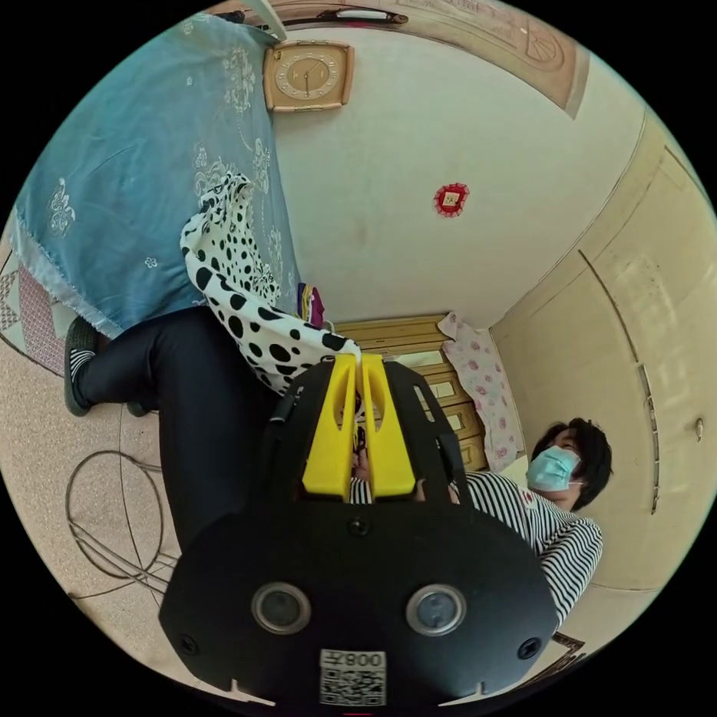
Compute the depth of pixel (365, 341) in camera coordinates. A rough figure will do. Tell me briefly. It's roughly 263 cm from the lens.
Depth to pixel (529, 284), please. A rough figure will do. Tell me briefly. The camera is 232 cm from pixel (529, 284).
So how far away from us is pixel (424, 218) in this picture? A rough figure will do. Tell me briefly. That's 147 cm.
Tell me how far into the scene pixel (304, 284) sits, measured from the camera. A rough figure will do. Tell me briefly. Somewhere near 176 cm.
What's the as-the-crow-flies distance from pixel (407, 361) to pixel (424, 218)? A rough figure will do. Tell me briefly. It's about 156 cm.
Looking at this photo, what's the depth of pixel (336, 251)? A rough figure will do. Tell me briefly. Close to 170 cm.
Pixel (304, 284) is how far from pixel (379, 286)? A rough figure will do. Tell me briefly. The distance is about 84 cm.
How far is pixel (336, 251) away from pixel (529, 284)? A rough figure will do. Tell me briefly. My estimate is 263 cm.
